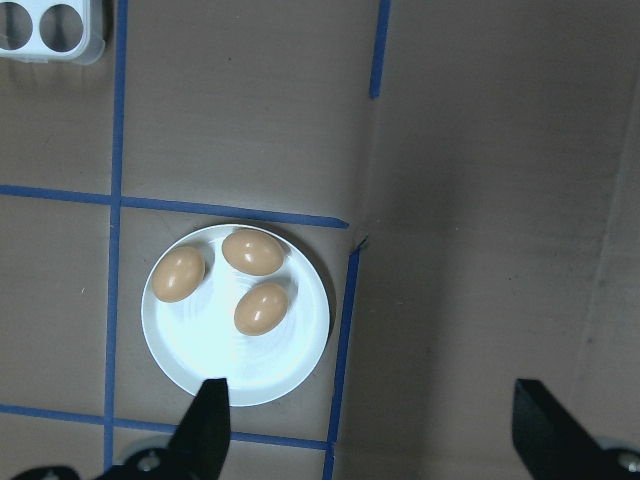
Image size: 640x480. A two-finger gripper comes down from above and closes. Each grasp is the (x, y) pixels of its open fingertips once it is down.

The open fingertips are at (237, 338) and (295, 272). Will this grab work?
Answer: Yes

